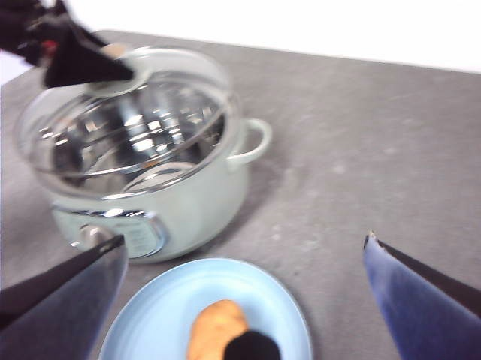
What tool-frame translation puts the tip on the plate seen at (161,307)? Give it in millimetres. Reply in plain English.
Shift 92 mm left, 193 mm down and 179 mm forward.
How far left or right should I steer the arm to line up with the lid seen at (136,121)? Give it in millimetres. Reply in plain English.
Best guess: 155 mm left.
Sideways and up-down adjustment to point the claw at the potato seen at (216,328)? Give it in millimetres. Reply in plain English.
26 mm left and 159 mm down, then it's aligned.
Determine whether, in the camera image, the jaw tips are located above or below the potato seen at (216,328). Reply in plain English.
In the camera image, the jaw tips are above the potato seen at (216,328).
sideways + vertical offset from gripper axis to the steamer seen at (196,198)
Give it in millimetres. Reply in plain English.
The sideways and vertical offset from the gripper's axis to the steamer seen at (196,198) is 52 mm left and 74 mm down.
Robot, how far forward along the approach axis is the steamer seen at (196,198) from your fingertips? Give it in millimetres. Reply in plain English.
Looks like 206 mm.
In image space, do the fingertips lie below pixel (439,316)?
No.
